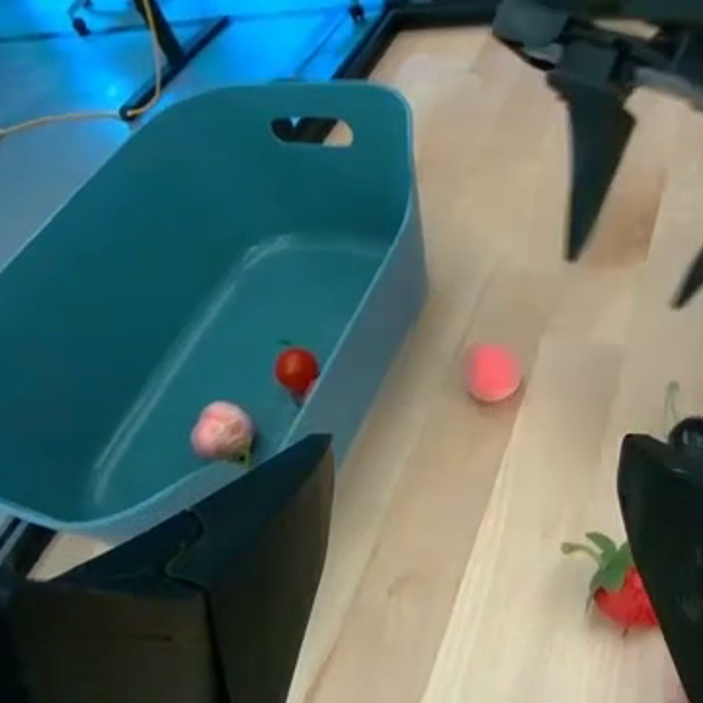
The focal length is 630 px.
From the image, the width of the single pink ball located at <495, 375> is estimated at 31 mm.
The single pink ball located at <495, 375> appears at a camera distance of 341 mm.
